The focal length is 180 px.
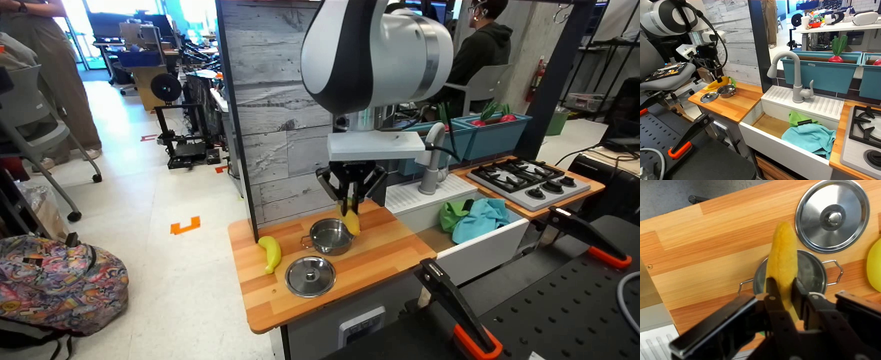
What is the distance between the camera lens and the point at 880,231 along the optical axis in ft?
0.869

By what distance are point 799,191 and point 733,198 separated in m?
0.087

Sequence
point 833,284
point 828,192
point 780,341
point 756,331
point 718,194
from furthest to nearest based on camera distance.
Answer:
point 718,194 > point 833,284 > point 828,192 > point 756,331 > point 780,341

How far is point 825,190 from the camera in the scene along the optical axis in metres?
0.241

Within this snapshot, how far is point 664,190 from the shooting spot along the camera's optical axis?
2.438ft

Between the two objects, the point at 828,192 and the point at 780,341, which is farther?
the point at 828,192

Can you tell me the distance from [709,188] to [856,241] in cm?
66.7

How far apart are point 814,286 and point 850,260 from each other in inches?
2.70

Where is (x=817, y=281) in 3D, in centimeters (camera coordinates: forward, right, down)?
(26.1, 8.0, 1.7)

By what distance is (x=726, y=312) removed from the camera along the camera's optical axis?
10.5cm

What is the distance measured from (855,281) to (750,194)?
0.204m

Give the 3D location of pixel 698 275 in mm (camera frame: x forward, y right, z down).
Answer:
(271, -92, 7)

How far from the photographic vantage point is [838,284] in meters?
0.288

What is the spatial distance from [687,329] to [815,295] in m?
0.241

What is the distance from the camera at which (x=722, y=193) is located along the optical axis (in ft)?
2.501

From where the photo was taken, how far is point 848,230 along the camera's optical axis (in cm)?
25.9

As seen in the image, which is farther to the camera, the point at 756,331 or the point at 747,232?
the point at 747,232

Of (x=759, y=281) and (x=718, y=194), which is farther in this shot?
(x=718, y=194)

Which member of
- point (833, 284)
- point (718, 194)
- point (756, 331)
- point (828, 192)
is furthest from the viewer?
point (718, 194)

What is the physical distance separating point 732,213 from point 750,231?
0.033 m

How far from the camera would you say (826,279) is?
0.823 ft

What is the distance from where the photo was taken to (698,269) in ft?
0.879

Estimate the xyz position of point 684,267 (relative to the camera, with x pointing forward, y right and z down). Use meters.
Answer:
(0.266, -0.111, -0.003)
